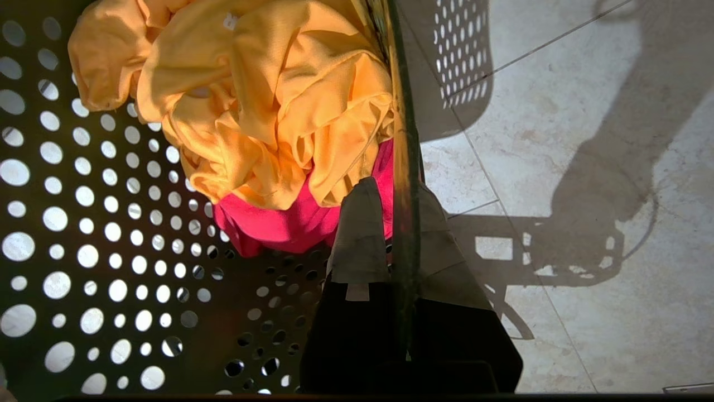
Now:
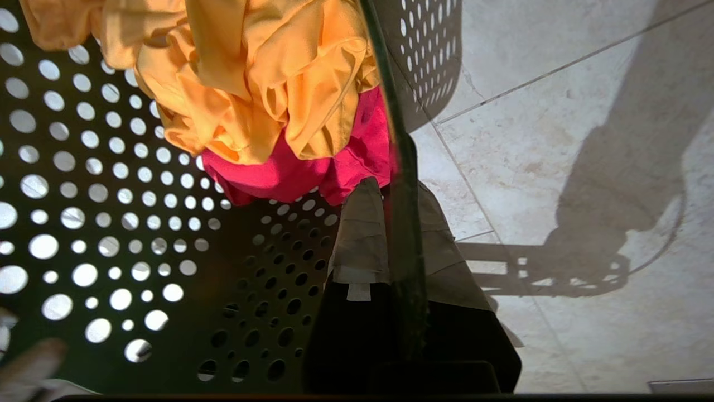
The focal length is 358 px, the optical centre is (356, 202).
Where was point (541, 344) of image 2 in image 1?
[550, 336]
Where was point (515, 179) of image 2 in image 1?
[514, 146]
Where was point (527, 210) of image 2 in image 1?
[526, 178]
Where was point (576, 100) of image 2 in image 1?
[556, 72]
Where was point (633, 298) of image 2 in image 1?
[632, 276]
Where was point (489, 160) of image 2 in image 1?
[492, 128]
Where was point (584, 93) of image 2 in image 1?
[562, 66]
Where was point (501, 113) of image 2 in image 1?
[500, 84]
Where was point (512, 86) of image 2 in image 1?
[507, 62]
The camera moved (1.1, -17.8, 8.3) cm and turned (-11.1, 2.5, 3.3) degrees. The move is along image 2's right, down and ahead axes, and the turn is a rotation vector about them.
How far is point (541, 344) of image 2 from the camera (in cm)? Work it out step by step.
In image 1: (550, 336)
Lens distortion: small
With the camera's turn undone = (550, 336) rotated by (11.1, -2.5, -3.3) degrees = (527, 249)
Disparity in y = 249 - 344 = -95 px
Pixels from centre = 249 - 202 = 47 px
Depth = (focal length * move down - pixels from centre * move ahead) / disparity = (358 * (-17.8) - 47 * 8.3) / (-95) = (-6372.4 - 390.1) / (-95) = -6762.5 / (-95) = 71.2 cm
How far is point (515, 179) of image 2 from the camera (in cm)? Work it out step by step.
In image 1: (514, 146)
Lens distortion: small
With the camera's turn undone = (514, 146) rotated by (11.1, -2.5, -3.3) degrees = (498, 64)
Disparity in y = 64 - 179 = -115 px
Pixels from centre = 64 - 202 = -138 px
Depth = (focal length * move down - pixels from centre * move ahead) / disparity = (358 * (-17.8) - (-138) * 8.3) / (-115) = (-6372.4 - (-1145.4)) / (-115) = -5227 / (-115) = 45.5 cm
